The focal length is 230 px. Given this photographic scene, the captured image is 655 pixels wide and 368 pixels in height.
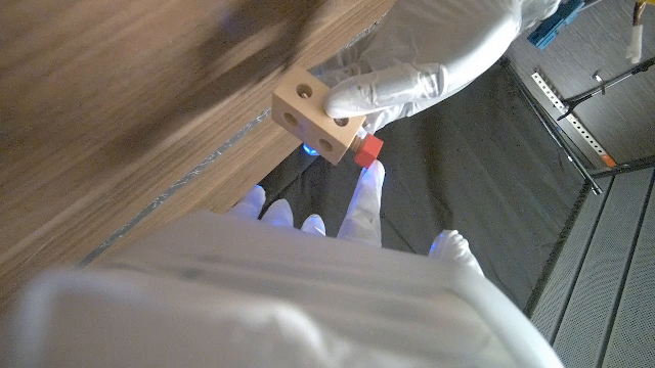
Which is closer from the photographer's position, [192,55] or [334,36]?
[192,55]

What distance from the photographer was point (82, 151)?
0.483ft

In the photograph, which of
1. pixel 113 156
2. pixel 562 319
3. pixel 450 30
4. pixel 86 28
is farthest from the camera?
pixel 562 319

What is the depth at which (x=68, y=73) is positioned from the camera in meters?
0.11

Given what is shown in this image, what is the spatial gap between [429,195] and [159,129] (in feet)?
2.10

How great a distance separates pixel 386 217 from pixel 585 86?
5.779 feet

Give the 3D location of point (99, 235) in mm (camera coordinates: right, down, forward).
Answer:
(-227, 40, 223)

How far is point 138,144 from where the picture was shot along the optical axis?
17.8 cm

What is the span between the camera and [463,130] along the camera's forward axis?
735 mm

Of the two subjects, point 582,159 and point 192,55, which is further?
point 582,159

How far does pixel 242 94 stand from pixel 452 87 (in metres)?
0.19

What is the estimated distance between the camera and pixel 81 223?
193 mm

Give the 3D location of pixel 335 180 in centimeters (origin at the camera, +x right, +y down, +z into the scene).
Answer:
(0.9, -2.8, 59.3)

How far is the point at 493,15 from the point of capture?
13.7 centimetres

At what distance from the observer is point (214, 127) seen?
0.785 ft

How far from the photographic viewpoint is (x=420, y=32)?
160mm

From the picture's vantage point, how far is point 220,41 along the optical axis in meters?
0.17

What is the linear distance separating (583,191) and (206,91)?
121.3 cm

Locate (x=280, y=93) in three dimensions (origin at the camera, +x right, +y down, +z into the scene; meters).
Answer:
(-0.031, -0.056, 0.141)

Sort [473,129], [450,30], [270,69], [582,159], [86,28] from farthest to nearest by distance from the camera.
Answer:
1. [582,159]
2. [473,129]
3. [270,69]
4. [450,30]
5. [86,28]

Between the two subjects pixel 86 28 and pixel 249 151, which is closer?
pixel 86 28

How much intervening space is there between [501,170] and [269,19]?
2.719 feet

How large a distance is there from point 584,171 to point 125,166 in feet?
4.23
